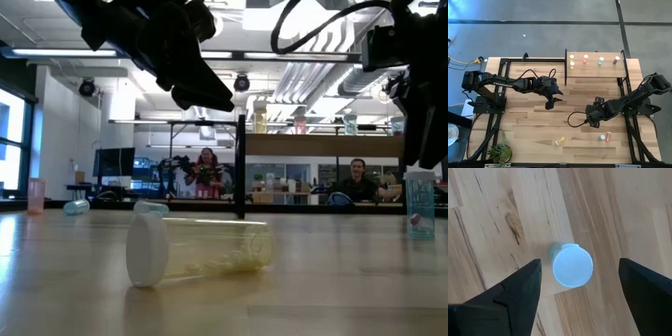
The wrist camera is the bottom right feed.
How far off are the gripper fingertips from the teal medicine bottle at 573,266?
approx. 0.9cm

